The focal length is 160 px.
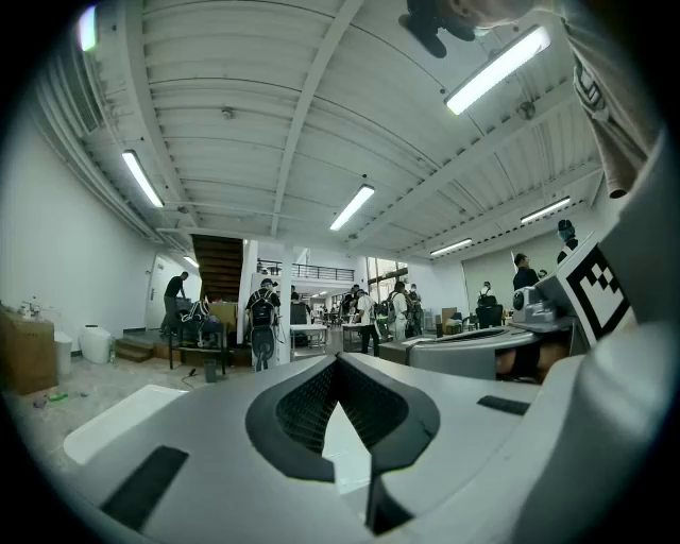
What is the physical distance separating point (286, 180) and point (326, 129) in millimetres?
818

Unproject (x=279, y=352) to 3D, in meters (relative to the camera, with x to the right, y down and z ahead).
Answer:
(-1.200, 1.584, 2.882)

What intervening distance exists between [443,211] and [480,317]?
218.7 cm

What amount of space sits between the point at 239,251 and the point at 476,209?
5534mm

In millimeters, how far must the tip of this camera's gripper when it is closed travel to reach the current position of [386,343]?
1549

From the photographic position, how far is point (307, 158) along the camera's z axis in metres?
1.741

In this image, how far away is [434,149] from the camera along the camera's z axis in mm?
1522

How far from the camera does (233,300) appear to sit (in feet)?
13.900

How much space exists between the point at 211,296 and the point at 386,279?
18.234 feet

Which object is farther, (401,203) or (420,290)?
(420,290)

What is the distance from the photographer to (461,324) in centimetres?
433.7

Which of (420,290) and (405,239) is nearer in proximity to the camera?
(405,239)

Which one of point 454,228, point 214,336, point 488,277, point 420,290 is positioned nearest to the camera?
point 214,336

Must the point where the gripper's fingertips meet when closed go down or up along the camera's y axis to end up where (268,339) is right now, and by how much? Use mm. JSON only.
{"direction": "down", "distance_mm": 849}

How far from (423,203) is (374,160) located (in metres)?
1.357

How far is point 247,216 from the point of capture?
284.4 centimetres

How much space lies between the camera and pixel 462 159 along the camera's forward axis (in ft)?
4.926

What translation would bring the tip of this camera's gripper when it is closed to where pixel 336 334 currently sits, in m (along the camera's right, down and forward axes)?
(-0.114, 1.464, 3.677)

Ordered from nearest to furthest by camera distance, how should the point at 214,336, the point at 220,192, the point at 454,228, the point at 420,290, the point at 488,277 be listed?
the point at 220,192
the point at 214,336
the point at 454,228
the point at 488,277
the point at 420,290

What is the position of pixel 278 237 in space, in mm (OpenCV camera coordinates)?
(-1381, -785, 3423)

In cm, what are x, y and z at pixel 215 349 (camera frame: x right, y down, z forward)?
(-221.1, 135.4, 225.1)

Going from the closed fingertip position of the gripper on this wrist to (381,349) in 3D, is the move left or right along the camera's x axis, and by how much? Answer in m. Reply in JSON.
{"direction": "right", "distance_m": 0.378}

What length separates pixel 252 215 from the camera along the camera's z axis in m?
2.833

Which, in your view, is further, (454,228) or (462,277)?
(462,277)

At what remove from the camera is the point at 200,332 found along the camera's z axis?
7.050 ft

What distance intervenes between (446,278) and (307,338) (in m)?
4.733

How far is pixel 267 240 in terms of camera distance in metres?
3.386
